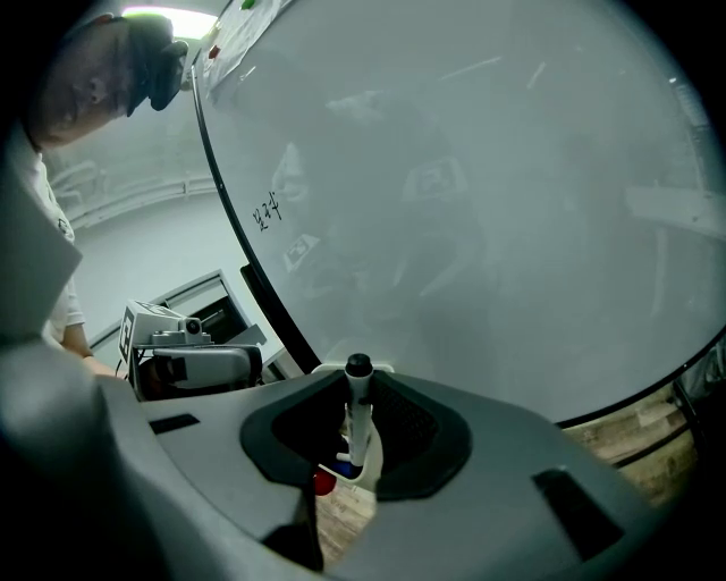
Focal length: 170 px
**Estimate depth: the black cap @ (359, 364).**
4.0 in

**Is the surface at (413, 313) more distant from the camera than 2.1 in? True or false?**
true

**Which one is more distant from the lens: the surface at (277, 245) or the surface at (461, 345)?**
the surface at (277, 245)

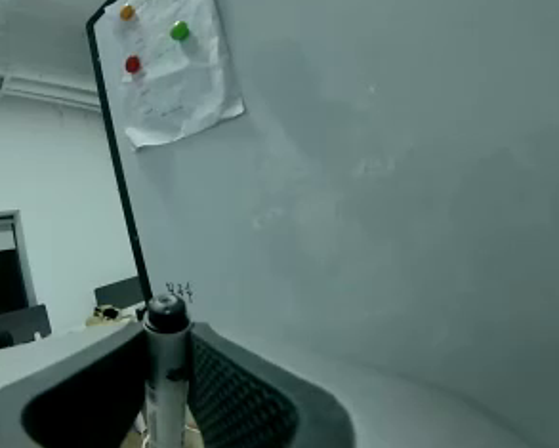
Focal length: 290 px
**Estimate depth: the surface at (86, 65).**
92.9 in

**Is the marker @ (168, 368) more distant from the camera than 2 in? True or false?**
true

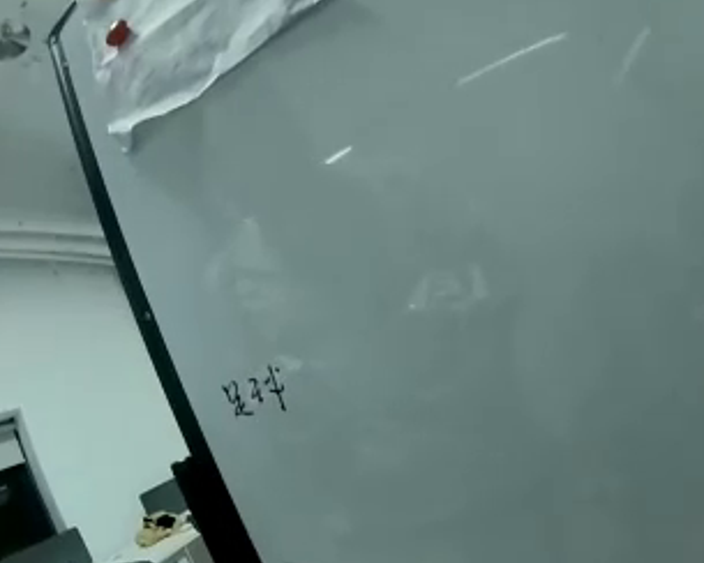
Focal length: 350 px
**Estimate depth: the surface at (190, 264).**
9.3 in

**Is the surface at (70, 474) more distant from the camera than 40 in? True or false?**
true

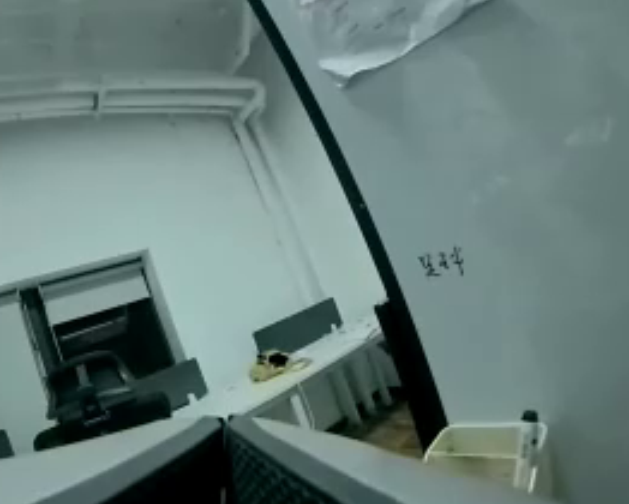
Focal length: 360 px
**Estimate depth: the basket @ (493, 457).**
13.3 in

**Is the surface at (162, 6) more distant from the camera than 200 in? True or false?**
false

